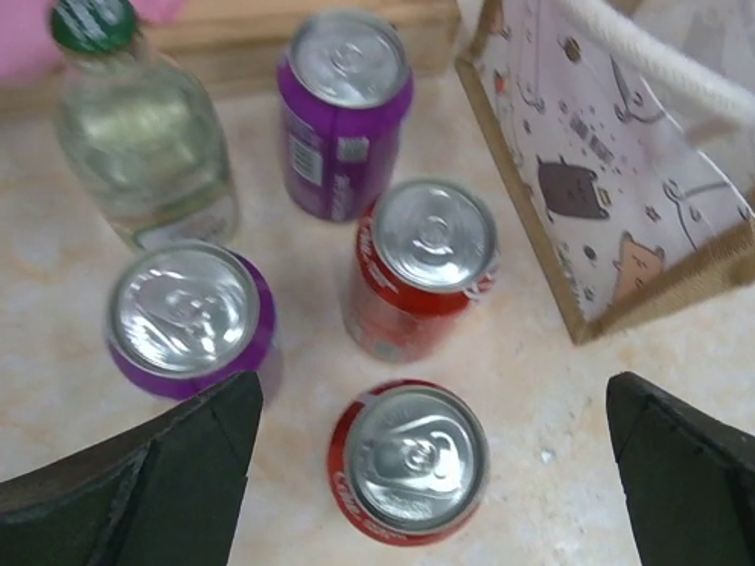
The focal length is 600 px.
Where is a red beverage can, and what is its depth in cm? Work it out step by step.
Pixel: (425, 263)
Opposite edges: (361, 220), (463, 311)
Span in pixels = sqrt((463 - 361)^2 + (311 - 220)^2) = 137 px
Real span: about 5.8 cm
Depth = focal length * real span / span in pixels = 600 * 5.8 / 137 = 25.4 cm
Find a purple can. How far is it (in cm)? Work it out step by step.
Pixel: (191, 321)
Opposite edges: (106, 323), (274, 317)
Span in pixels = sqrt((274 - 106)^2 + (323 - 317)^2) = 168 px
Real span: about 6.0 cm
Depth = focal length * real span / span in pixels = 600 * 6.0 / 168 = 21.4 cm
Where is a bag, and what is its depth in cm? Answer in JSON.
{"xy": [661, 200], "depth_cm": 27.6}
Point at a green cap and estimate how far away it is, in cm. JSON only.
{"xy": [93, 20], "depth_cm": 18.9}
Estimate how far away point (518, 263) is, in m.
0.383
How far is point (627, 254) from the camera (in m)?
0.319
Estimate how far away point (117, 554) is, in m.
0.083
